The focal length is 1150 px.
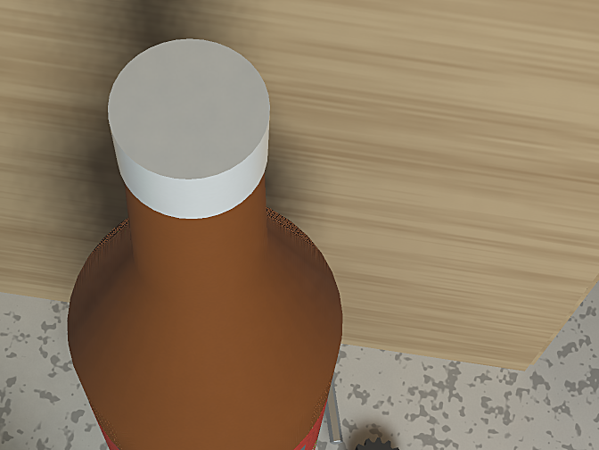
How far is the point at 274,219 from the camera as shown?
295 millimetres

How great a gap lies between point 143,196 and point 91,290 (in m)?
0.084

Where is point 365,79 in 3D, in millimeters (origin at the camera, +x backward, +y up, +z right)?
(-313, 40, 18)

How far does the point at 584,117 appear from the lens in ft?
1.033

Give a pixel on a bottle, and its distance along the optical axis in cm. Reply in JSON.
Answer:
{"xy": [201, 272], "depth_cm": 24.8}

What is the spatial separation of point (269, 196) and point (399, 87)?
0.087m

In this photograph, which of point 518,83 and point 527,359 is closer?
point 518,83

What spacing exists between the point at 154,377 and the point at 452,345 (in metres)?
0.233

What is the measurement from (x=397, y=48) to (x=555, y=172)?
0.076m

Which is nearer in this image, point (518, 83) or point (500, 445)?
point (518, 83)

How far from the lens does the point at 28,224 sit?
44.0 cm

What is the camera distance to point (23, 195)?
416 millimetres

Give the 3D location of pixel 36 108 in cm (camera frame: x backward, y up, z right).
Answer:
(-35.5, 3.6, -8.1)

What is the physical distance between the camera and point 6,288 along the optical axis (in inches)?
20.09

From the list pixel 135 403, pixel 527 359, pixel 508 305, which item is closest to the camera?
pixel 135 403

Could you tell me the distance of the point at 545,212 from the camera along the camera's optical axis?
1.211 feet

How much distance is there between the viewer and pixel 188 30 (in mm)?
304

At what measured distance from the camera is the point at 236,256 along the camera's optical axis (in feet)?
0.812
